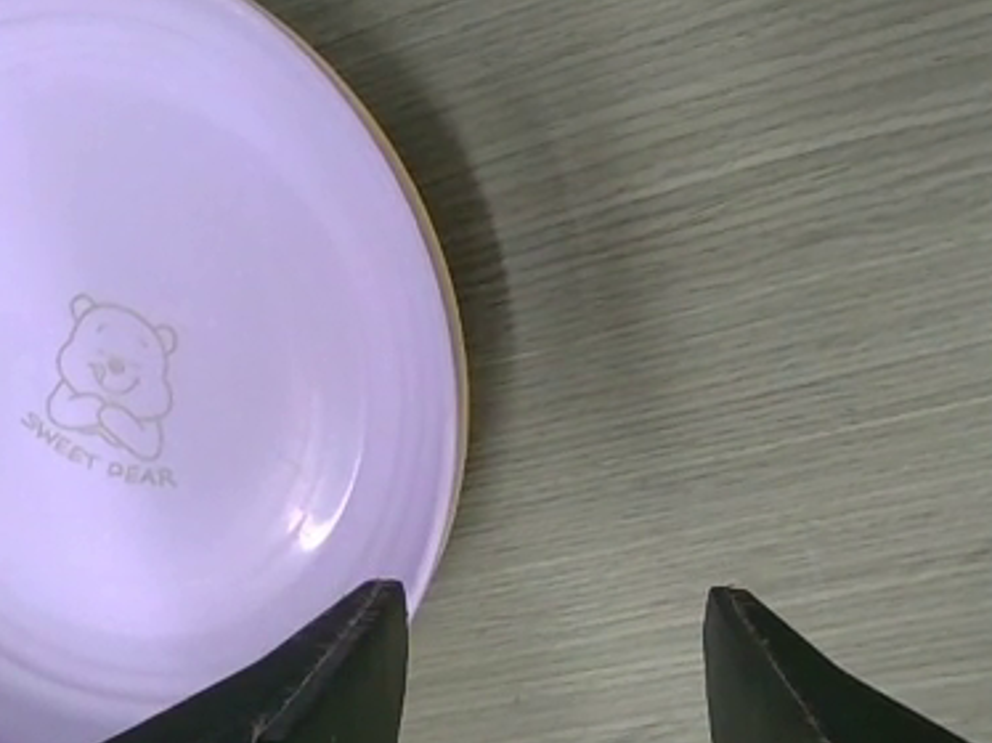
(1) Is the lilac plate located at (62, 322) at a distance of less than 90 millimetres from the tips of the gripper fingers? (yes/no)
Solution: No
